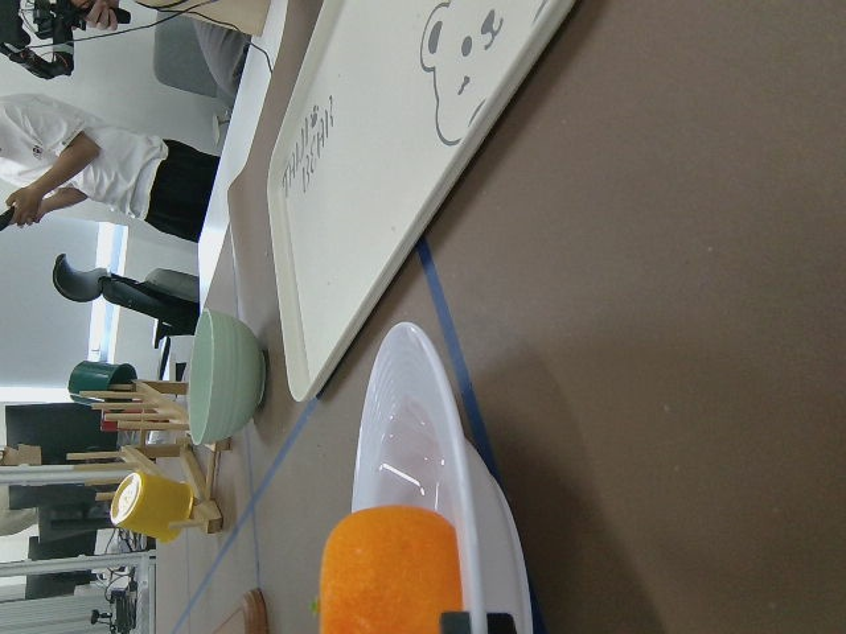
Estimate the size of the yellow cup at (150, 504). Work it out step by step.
True size ≈ 9.1 cm
Edge pixels: (116, 493), (188, 516)
Size in the image = √((188 − 116)² + (516 − 493)²) = 76 px
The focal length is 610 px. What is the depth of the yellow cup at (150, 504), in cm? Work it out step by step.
Depth = focal length × true size ÷ size in the image = 610 × 9.1 ÷ 76 = 73.0 cm
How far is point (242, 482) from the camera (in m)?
0.657
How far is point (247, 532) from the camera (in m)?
0.618
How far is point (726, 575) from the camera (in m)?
0.165
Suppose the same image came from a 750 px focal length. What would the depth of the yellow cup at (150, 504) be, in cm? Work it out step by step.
Depth = focal length × true size ÷ size in the image = 750 × 9.1 ÷ 76 = 89.8 cm
